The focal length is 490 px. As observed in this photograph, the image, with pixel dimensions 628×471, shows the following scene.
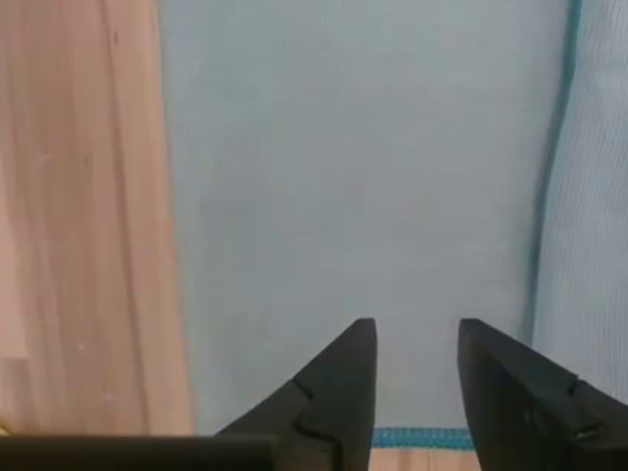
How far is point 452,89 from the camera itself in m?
0.130

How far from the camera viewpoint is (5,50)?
0.145 meters

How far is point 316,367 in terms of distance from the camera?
0.259 feet

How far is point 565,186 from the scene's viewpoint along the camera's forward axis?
0.130 m

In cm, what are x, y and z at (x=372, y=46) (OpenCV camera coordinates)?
(1.6, -5.1, 13.2)

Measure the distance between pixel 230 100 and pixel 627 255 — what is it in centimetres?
12.0

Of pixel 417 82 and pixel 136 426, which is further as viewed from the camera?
pixel 136 426

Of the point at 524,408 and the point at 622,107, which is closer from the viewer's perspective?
the point at 524,408

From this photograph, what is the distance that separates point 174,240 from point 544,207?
4.16 inches

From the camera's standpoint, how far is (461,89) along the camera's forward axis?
13.0cm

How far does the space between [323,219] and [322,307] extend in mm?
26

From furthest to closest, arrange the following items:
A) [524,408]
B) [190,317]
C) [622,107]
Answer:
[190,317], [622,107], [524,408]

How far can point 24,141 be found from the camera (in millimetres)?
148

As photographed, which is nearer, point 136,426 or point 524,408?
point 524,408

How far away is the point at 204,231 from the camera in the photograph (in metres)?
0.145

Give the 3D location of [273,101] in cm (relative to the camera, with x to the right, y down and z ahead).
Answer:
(-1.0, -3.6, 13.7)

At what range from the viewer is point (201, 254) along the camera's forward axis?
146 millimetres

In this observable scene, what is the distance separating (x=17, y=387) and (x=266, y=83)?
0.393 ft

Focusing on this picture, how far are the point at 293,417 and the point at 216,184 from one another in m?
0.091

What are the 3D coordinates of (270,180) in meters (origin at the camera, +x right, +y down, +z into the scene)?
(-0.012, -0.015, 0.140)

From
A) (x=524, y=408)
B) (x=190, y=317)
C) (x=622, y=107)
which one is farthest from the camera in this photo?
(x=190, y=317)

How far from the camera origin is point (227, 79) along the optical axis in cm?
13.8

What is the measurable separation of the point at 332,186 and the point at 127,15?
0.234 feet
